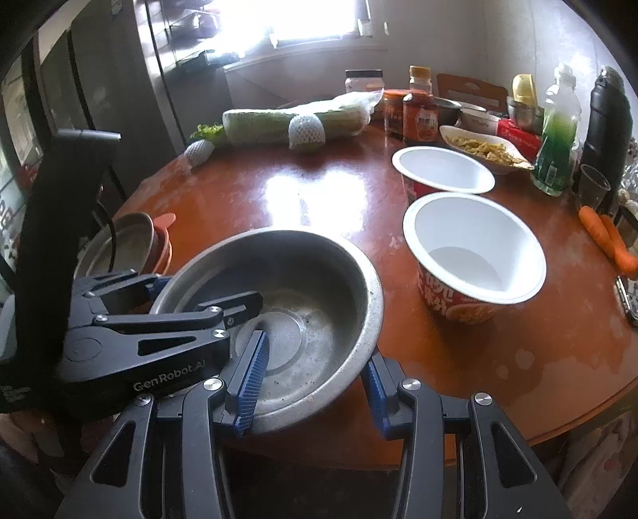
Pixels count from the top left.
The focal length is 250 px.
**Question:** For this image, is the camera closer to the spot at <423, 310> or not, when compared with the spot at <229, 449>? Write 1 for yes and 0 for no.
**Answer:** 0

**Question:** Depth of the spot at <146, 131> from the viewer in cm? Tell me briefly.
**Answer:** 71.0 cm from the camera.

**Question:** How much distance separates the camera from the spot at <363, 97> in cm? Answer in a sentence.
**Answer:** I'd estimate 35.2 cm.

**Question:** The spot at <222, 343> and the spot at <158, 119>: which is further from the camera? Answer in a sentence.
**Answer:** The spot at <158, 119> lies farther out.

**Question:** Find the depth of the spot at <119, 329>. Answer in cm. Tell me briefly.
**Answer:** Roughly 8.5 cm.

